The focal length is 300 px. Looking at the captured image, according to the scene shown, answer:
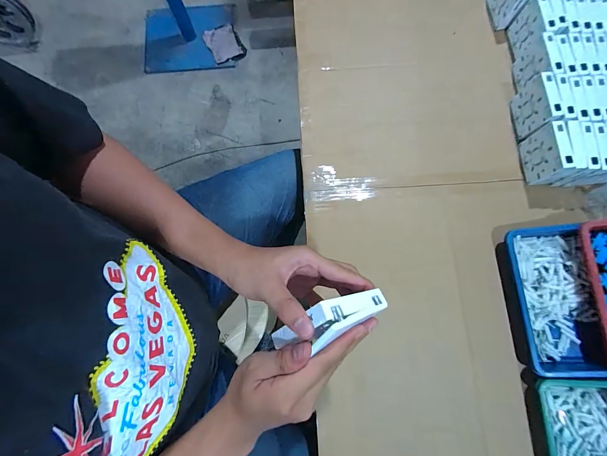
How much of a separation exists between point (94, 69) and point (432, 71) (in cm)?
170.3

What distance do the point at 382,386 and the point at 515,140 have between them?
53.1cm

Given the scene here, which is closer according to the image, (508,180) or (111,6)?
(508,180)

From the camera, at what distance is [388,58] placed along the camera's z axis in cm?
63.4

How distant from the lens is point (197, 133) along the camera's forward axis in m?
1.413

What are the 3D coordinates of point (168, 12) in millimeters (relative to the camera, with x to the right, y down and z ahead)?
(-703, -1122, 1565)

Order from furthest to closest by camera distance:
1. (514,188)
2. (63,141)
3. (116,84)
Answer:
(116,84)
(514,188)
(63,141)

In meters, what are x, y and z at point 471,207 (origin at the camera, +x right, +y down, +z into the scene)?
(0.314, -0.038, 0.562)

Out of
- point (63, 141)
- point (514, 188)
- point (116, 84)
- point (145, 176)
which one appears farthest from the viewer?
point (116, 84)

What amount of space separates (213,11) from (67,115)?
1626 millimetres

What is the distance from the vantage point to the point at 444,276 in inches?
22.35

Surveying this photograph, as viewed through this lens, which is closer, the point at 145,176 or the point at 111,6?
the point at 145,176

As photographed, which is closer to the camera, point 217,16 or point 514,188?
point 514,188

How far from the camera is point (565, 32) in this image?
0.537 metres

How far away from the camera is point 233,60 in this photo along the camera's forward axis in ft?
4.897

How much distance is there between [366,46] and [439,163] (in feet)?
0.974

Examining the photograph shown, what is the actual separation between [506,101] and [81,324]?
0.785 metres

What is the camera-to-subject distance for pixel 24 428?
6.67 inches

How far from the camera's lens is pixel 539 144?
535 millimetres

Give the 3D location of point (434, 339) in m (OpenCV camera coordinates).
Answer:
(0.236, 0.201, 0.540)

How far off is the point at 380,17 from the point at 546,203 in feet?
1.655

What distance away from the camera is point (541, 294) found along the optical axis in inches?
19.69

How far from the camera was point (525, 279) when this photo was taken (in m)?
0.508
